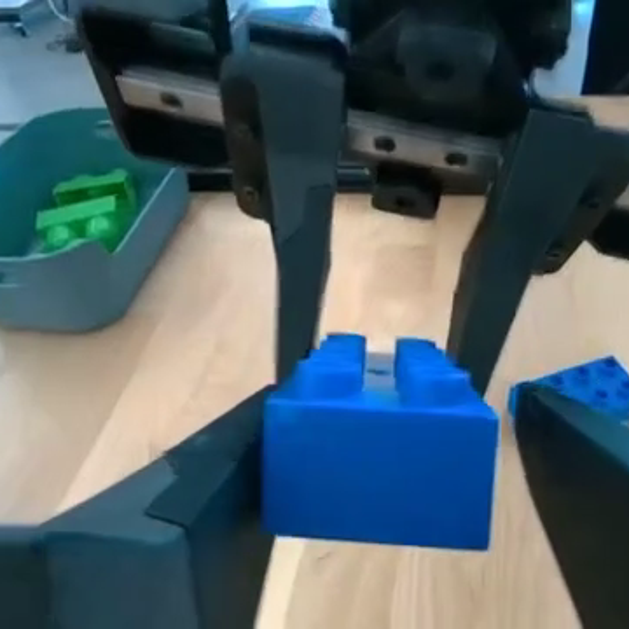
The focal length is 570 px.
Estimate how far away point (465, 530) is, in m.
0.08
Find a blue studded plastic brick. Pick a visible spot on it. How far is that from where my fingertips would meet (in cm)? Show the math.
Where the fingertips would meet: at (405, 418), depth ≈ 11.0 cm
Blue studded plastic brick: at (380, 435), depth ≈ 7.9 cm
Forward = object depth - fingertip depth = 7.9 - 11.0 = -3.1 cm
Right of the fingertips ≈ -0.6 cm
Down from the fingertips ≈ -0.3 cm
Straight-line distance = sqrt(forward^2 + right^2 + down^2) = sqrt((-3.1)^2 + (-0.6)^2 + (-0.3)^2) = 3.2 cm
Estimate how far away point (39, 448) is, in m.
0.34
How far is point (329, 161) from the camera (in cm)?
13.6
